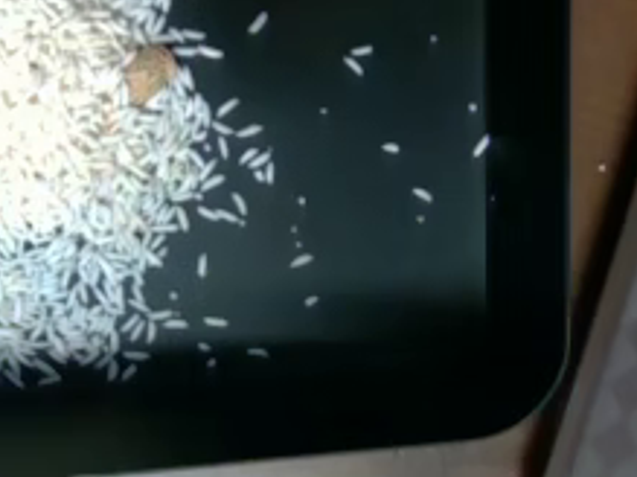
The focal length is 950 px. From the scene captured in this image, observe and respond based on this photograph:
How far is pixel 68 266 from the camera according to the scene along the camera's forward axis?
0.847 feet

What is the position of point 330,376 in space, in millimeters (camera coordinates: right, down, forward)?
(4, 39, 270)

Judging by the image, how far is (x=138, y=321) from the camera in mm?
263

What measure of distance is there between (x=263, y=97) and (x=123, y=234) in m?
0.052

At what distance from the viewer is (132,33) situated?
0.815 feet

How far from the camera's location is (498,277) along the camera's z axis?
0.874 feet

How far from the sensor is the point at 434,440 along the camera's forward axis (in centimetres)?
23.5

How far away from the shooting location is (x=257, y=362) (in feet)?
0.881

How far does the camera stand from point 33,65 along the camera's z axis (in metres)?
0.247

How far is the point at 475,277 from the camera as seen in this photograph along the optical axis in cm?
27.1

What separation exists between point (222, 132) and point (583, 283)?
0.114 meters

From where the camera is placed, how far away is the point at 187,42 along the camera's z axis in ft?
0.821

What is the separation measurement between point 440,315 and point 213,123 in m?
0.084

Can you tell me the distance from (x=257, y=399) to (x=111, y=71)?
0.317ft

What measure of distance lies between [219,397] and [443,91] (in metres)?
0.104

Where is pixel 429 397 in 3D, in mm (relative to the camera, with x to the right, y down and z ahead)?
(31, 43, 260)

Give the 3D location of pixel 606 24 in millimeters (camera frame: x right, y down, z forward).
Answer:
(83, -62, 263)

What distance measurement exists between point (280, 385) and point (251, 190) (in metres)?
0.055
